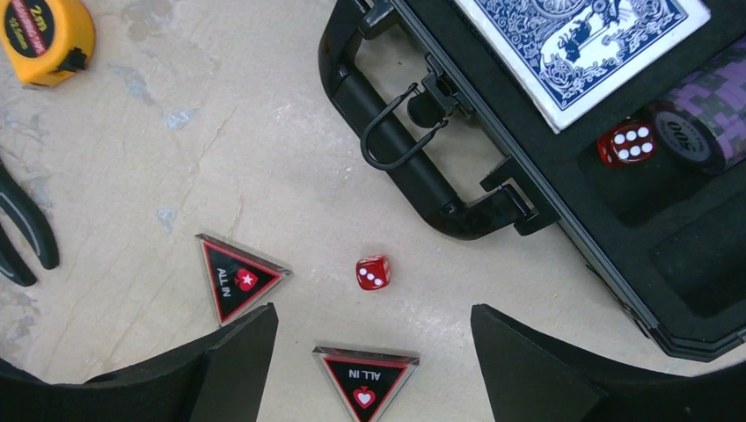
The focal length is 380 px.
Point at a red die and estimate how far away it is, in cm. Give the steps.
Pixel: (371, 268)
Opposite edges: (357, 276), (390, 269)
Size in pixels = sqrt((390 - 357)**2 + (276 - 269)**2) = 34 px
Real size ~ 2.0 cm
Distance from the camera = focal length * real size / size in pixels = 380 * 2.0 / 34 = 22.4 cm
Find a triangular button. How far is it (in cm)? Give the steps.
Pixel: (245, 276)
Opposite edges: (208, 280), (274, 262)
Size in pixels = sqrt((274 - 208)**2 + (280 - 262)**2) = 68 px
Real size ~ 4.8 cm
Distance from the camera = focal length * real size / size in pixels = 380 * 4.8 / 68 = 26.8 cm
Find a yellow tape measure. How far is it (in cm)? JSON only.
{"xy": [50, 32], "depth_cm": 24.2}
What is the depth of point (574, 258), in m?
0.221
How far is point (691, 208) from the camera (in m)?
0.158
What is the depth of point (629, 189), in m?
0.182
